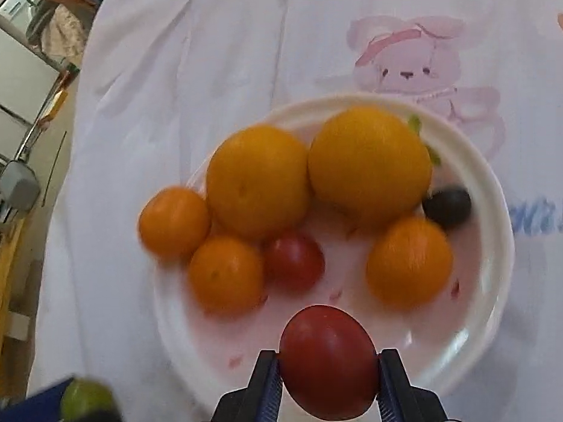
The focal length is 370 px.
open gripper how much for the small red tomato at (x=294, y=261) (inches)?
1.2in.

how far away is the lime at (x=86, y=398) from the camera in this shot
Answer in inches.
5.2in.

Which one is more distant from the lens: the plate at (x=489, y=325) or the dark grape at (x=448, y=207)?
The dark grape.

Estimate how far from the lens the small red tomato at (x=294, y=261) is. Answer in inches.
7.4in.

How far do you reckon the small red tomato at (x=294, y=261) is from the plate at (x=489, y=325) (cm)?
9.8cm.

